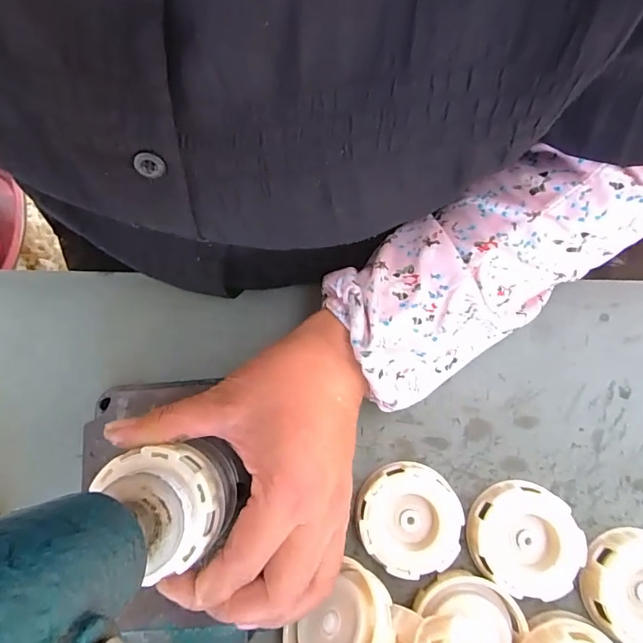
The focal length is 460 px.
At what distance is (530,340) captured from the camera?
0.301 meters

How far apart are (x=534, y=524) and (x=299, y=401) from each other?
0.170 meters

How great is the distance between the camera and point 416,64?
154mm

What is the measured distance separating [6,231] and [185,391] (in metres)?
0.654

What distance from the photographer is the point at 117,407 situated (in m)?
0.274

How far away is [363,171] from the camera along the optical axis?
0.188 m

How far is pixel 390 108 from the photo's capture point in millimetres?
168

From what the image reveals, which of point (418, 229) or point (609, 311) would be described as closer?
point (418, 229)

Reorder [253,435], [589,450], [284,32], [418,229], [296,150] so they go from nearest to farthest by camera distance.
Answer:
[284,32] < [296,150] < [253,435] < [418,229] < [589,450]

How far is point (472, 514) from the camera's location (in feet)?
0.916

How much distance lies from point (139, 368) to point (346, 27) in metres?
0.252

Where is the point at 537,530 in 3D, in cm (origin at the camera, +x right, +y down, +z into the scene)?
(12.9, 12.5, 27.2)

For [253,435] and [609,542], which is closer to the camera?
[253,435]

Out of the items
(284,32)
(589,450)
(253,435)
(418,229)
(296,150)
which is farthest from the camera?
(589,450)

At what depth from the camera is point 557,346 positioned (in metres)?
0.301

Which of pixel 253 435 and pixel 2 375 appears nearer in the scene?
pixel 253 435

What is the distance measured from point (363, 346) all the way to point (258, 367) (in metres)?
0.055

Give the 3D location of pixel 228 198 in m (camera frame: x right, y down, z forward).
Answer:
(-0.041, -0.053, 0.199)

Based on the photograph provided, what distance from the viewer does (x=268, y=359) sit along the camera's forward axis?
23.6 centimetres

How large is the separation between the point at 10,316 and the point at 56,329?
3.3cm

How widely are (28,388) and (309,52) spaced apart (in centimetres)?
28.5

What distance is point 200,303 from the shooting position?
32.5 cm

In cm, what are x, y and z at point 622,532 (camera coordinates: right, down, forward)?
(18.2, 12.7, 27.5)
